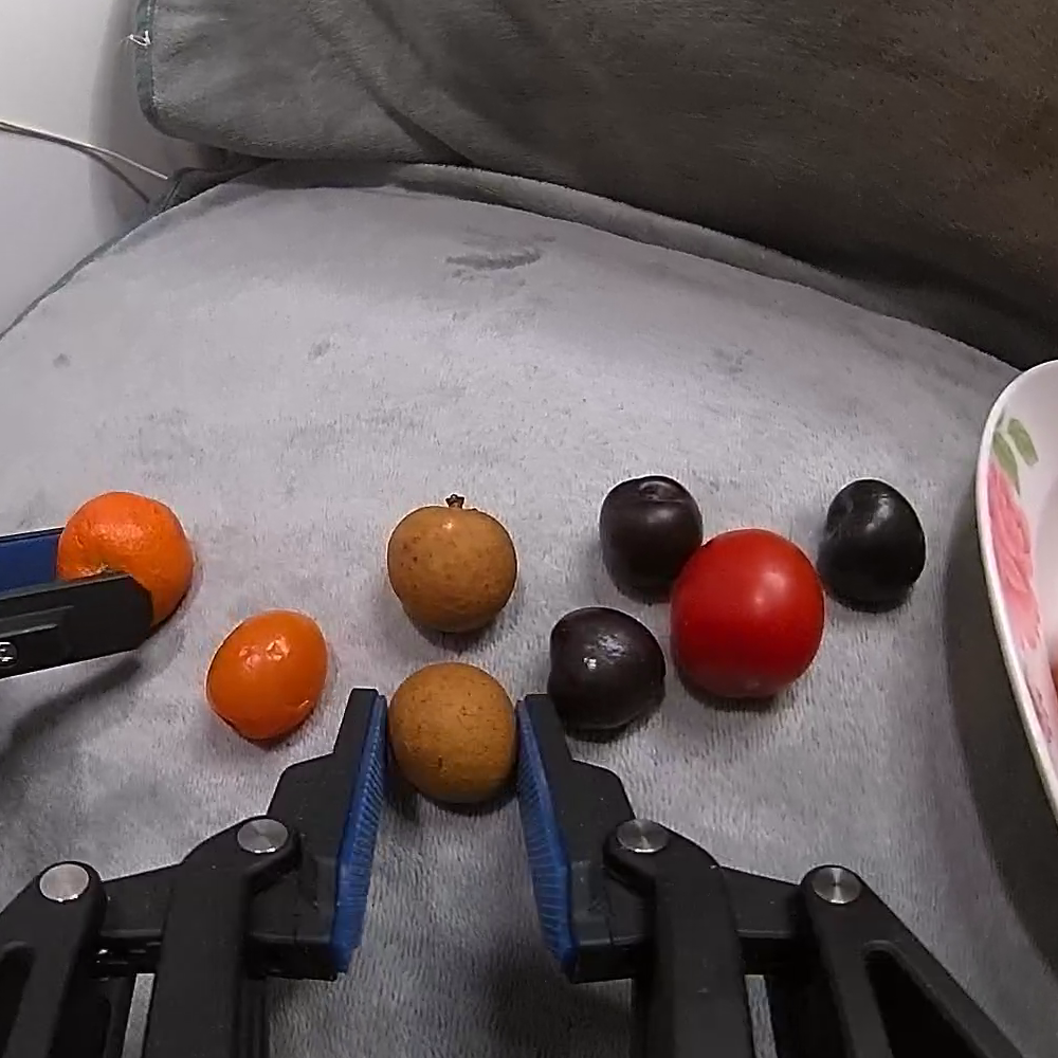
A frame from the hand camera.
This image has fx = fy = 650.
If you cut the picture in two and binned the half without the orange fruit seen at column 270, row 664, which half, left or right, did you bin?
Right.
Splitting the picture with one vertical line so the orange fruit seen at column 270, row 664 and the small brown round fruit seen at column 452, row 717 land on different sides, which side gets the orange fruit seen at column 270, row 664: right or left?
Left.
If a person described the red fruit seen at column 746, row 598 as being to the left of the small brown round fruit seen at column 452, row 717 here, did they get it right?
No.
